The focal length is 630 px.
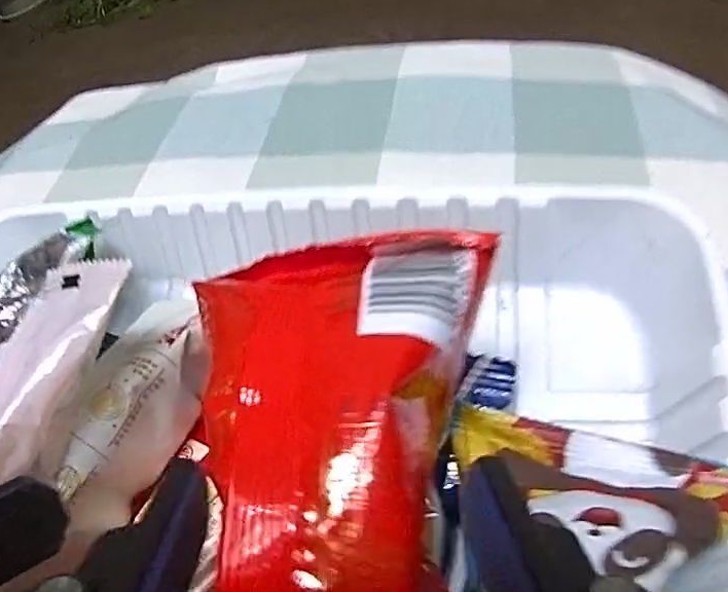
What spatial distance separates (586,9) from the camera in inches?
43.32

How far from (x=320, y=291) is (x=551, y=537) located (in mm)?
70

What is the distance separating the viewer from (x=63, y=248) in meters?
0.19

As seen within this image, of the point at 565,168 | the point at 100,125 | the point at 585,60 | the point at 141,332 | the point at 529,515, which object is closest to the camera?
the point at 529,515

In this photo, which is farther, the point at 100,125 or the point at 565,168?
the point at 100,125

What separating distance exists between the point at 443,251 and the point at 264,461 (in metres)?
0.06

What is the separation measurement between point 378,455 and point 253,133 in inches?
8.05

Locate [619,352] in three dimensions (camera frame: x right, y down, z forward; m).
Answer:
(0.077, 0.017, 0.180)

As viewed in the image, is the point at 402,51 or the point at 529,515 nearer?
the point at 529,515

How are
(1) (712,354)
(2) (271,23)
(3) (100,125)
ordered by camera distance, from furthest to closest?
(2) (271,23) → (3) (100,125) → (1) (712,354)

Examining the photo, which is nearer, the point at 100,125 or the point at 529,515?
the point at 529,515

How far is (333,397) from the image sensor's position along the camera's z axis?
0.379 feet

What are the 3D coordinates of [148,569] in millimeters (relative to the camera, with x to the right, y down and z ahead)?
(-31, 40, 82)

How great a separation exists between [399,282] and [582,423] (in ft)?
0.25

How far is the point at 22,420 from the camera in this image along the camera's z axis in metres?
0.13

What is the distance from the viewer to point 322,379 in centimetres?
11.9

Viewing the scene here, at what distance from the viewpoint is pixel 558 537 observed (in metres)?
0.09

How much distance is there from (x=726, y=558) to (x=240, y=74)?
0.994 ft

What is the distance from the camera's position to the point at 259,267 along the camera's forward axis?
0.485ft

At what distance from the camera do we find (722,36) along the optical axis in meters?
1.00

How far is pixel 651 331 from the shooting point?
6.99 inches

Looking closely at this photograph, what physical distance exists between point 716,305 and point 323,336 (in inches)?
4.19

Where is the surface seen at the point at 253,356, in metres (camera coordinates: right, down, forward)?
(-0.022, 0.012, 0.126)
